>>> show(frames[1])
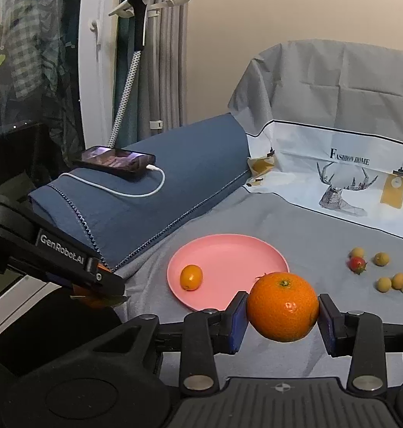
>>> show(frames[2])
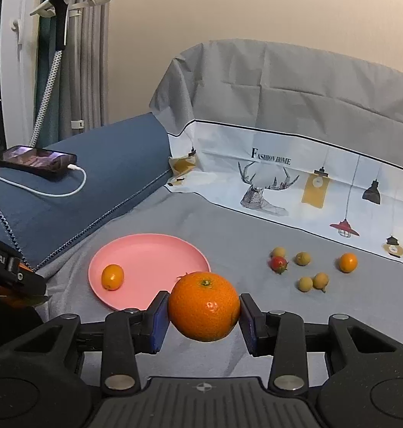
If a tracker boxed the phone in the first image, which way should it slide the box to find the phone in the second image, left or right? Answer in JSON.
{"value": "left"}
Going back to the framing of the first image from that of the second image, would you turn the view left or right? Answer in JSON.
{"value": "left"}
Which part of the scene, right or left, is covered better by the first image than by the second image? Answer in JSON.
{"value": "left"}
